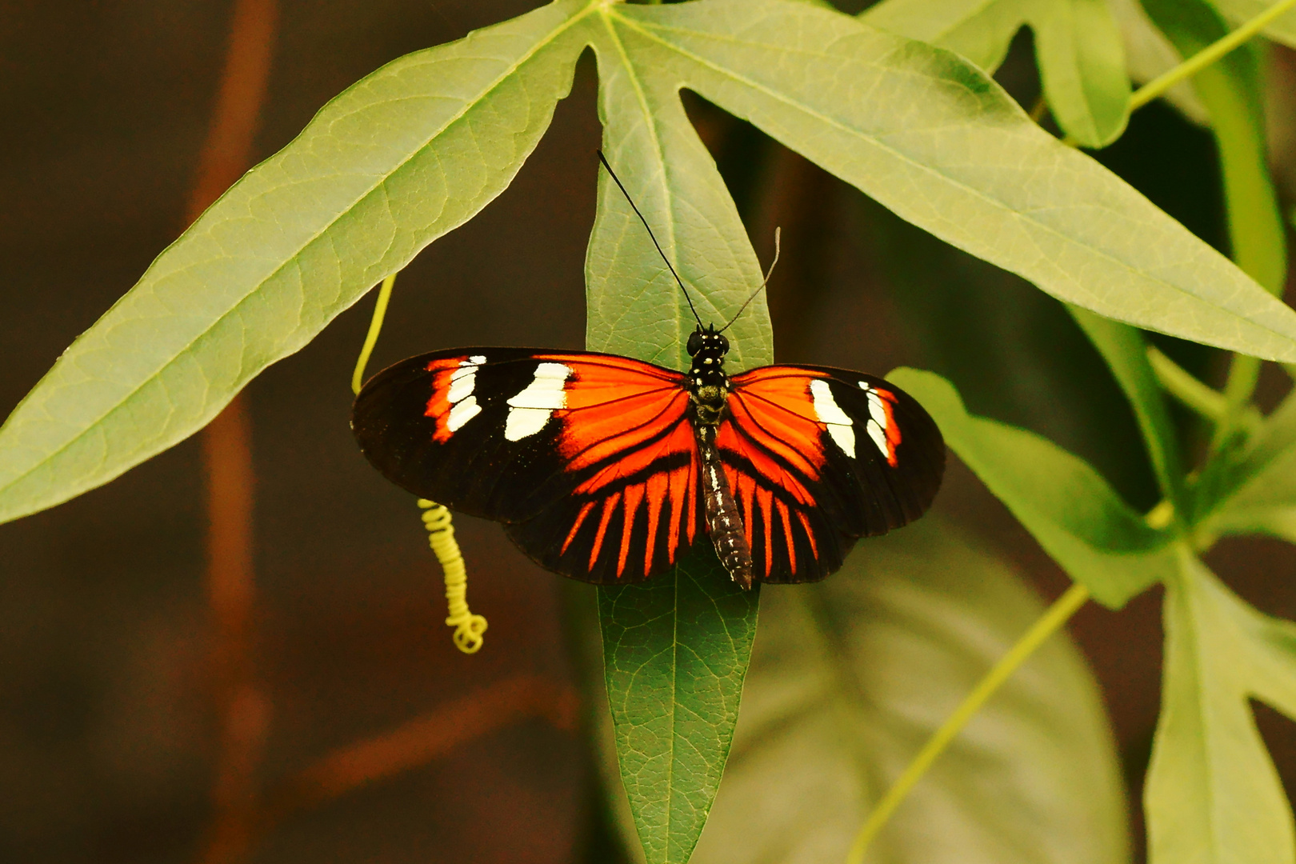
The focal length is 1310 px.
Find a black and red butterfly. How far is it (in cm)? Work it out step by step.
Pixel: (658, 458)
Edges: (351, 426), (938, 483)
Span in the image = sqrt((938 - 351)**2 + (483 - 426)**2) = 590 px
Actual span ~ 6.9 cm
Distance from the camera = focal length * actual span / span in the image = 1310 * 6.9 / 590 = 15.3 cm
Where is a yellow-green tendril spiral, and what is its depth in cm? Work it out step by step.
Pixel: (432, 512)
Edges: (382, 282), (476, 652)
Span in the image = sqrt((476 - 382)**2 + (652 - 282)**2) = 382 px
Actual span ~ 5.1 cm
Distance from the camera = focal length * actual span / span in the image = 1310 * 5.1 / 382 = 17.5 cm
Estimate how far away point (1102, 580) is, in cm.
18.9
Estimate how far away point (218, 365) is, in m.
0.137
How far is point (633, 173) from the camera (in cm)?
16.2
